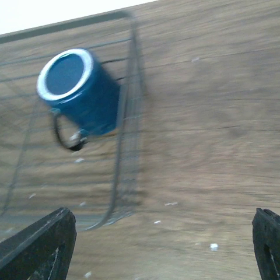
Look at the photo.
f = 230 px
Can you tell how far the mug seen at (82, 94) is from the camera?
Roughly 10.1 inches.
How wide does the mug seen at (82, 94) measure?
About 3.3 inches across.
